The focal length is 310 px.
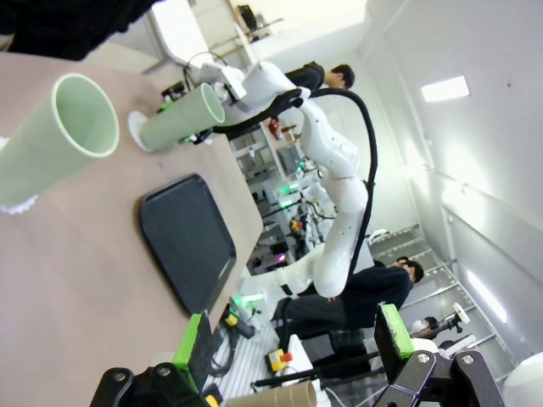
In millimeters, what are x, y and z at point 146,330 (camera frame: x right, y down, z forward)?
(-200, 201, 461)

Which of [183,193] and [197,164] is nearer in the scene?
[183,193]

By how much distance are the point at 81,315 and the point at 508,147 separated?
10.809ft

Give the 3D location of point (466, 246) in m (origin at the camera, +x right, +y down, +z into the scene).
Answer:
(2.922, 0.534, 3.811)

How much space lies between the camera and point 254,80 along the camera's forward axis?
2.340 feet

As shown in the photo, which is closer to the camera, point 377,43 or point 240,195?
point 240,195

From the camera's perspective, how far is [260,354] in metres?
1.05

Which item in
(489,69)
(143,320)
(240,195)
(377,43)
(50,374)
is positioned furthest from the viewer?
(377,43)

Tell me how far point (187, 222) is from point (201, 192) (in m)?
0.14

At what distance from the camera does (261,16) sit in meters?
4.08

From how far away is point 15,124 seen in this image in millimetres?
321

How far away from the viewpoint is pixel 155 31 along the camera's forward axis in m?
1.01

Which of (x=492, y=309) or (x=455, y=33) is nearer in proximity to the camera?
(x=455, y=33)

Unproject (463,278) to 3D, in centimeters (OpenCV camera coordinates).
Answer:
(313.1, 109.0, 409.0)

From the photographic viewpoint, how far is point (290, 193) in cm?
267.1

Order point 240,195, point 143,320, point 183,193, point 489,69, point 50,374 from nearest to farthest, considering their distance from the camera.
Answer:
point 50,374 → point 143,320 → point 183,193 → point 240,195 → point 489,69

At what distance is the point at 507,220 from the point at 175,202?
3.43m

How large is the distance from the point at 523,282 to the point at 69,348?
3.93 meters

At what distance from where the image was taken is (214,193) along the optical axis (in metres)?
0.88

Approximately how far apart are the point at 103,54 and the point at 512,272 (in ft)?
15.29

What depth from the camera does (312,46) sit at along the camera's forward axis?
431.9cm

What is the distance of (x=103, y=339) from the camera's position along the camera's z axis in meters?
0.36

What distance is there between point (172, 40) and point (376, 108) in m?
4.68
